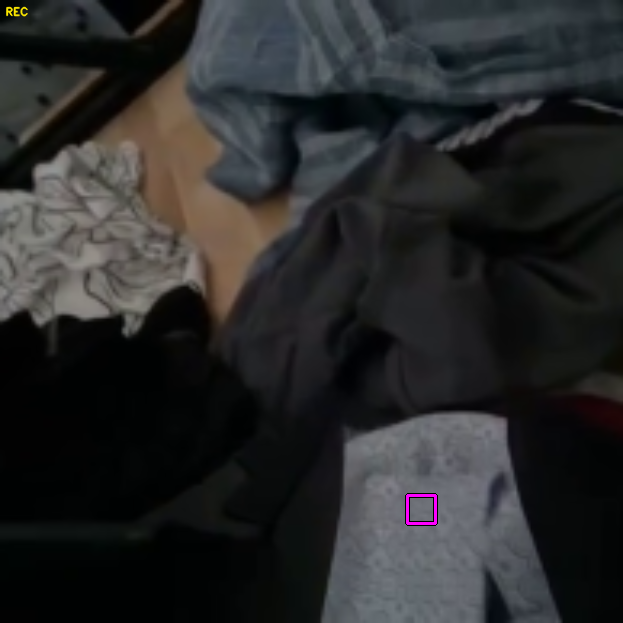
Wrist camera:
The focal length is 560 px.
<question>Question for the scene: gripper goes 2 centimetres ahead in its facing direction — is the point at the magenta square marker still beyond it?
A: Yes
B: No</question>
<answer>A: Yes</answer>
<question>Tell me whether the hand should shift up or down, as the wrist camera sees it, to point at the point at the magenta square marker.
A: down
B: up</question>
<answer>A: down</answer>
